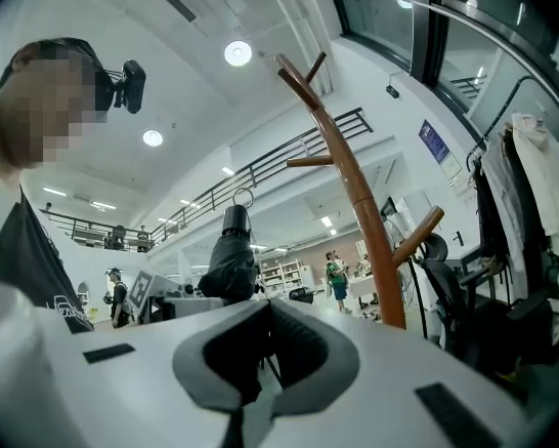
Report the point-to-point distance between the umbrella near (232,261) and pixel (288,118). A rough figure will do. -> Estimated: 4.1 m.
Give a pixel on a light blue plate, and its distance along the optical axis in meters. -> I can't spot any light blue plate.
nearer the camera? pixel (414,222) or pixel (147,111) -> Pretty sure it's pixel (414,222).
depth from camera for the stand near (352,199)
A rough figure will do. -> Looks like 0.2 m.
